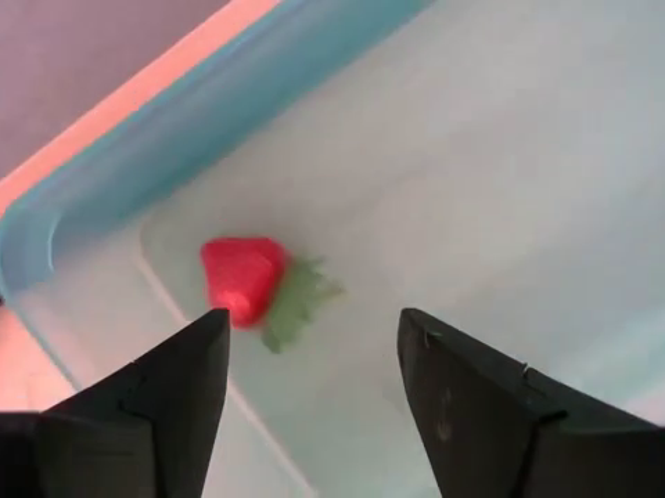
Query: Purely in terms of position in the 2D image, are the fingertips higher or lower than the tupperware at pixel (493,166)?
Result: The fingertips are lower in the 2D image.
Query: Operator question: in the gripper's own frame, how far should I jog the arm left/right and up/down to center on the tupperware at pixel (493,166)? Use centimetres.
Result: Go 7.0 centimetres right and 3.0 centimetres up.
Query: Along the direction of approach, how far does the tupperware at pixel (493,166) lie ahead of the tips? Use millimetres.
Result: The tupperware at pixel (493,166) is 69 millimetres ahead.
